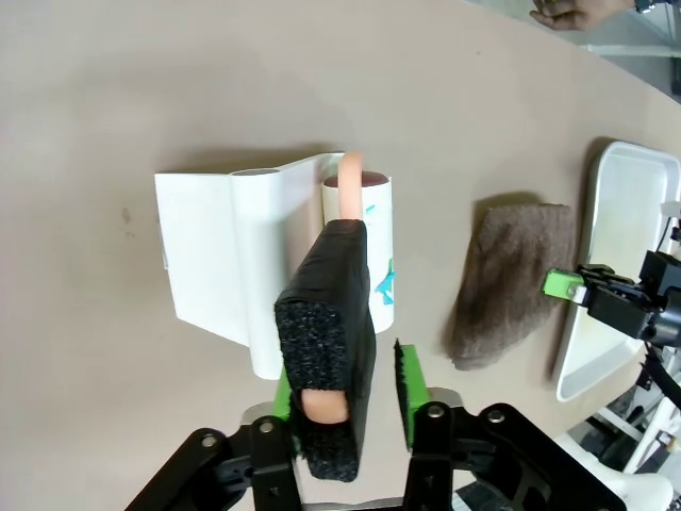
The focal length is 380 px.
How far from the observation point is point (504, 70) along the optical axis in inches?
11.94

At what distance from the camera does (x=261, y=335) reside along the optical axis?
194mm

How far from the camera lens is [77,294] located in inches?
9.00

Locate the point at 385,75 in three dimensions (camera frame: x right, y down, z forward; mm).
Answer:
(29, -152, 265)

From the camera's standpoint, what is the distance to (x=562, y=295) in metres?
0.329

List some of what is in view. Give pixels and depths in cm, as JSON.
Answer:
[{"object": "black foam handle", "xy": [331, 352], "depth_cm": 10.1}]

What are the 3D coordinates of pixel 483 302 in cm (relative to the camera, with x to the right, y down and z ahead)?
(13.6, 2.8, 36.9)

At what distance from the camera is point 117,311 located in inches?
9.67

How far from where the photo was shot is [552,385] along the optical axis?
0.519m

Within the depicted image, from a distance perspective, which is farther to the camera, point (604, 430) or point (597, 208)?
point (604, 430)

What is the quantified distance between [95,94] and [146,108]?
39mm

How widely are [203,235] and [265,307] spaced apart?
0.064 meters

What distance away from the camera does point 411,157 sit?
0.974 ft

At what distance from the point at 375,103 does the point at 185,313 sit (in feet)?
0.679

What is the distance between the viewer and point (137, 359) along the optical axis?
0.862 feet

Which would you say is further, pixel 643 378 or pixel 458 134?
pixel 643 378

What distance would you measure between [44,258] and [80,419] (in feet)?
0.472
